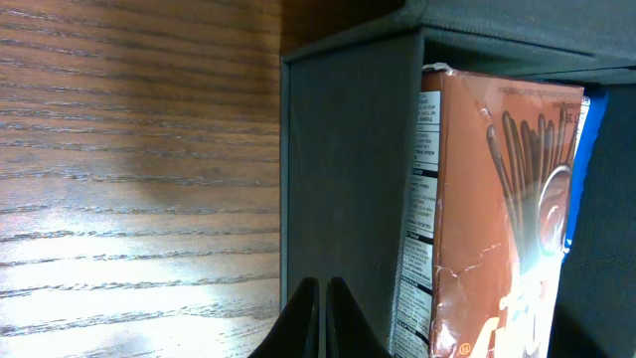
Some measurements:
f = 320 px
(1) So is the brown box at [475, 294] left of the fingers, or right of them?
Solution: right
